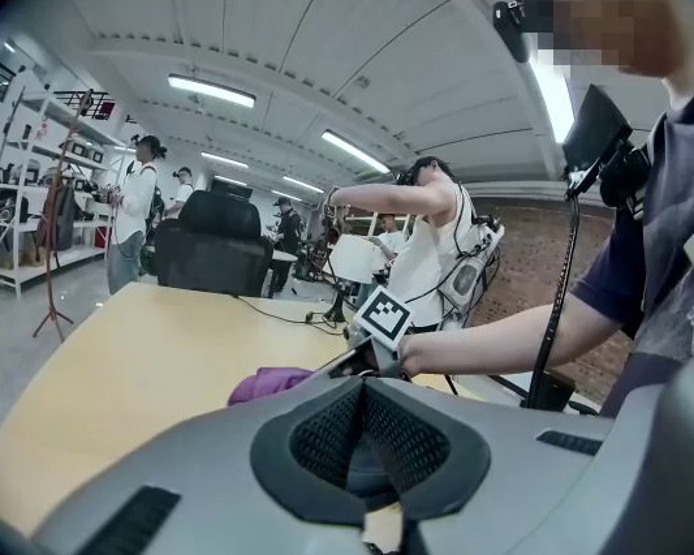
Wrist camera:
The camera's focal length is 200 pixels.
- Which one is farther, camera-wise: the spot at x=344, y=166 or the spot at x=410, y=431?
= spot at x=344, y=166
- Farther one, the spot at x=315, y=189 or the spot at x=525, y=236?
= spot at x=315, y=189
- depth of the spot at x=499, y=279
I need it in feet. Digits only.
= 7.6
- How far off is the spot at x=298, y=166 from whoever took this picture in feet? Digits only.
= 15.5
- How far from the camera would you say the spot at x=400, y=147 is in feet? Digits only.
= 8.8
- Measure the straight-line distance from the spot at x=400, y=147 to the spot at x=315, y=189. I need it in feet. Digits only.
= 10.2
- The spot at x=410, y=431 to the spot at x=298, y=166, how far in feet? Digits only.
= 18.6
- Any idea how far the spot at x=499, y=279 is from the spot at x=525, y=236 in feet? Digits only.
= 2.3
